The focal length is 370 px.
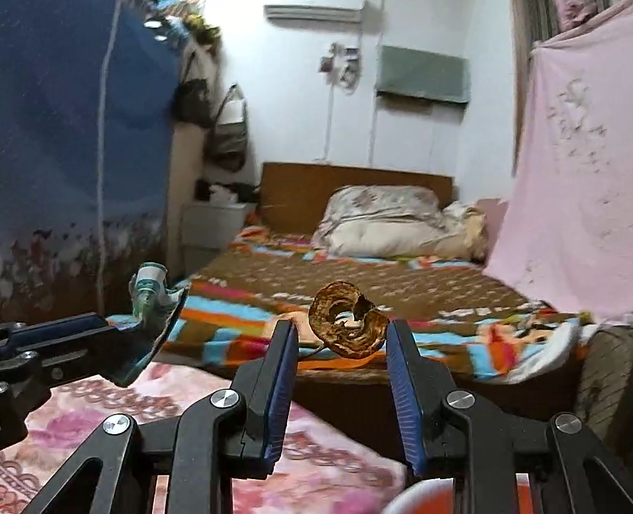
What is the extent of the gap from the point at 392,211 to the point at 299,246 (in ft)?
1.994

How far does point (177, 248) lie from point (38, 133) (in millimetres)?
1391

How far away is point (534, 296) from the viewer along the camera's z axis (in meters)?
1.293

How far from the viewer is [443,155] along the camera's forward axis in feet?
8.524

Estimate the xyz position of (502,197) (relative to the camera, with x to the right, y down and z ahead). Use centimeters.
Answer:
(106.8, -33.5, 188.5)

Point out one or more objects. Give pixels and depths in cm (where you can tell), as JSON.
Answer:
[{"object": "wrapper", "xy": [154, 294], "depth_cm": 15.6}, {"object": "blue wardrobe cover", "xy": [15, 138]}, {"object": "striped colourful blanket", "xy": [236, 319]}]

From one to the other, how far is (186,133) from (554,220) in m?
2.140

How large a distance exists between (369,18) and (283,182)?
59.31 inches

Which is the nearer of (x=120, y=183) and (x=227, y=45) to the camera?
(x=120, y=183)

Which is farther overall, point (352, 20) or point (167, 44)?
point (352, 20)

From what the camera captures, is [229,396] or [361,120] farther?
[361,120]

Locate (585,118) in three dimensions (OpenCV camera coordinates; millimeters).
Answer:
(1085, -548, 1100)

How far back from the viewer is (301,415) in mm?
364

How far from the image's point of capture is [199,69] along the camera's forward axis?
77.95 inches

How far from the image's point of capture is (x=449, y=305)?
1.206m

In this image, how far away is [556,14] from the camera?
3.943 ft

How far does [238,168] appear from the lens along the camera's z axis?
2640 mm

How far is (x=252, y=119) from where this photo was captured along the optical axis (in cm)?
260.2
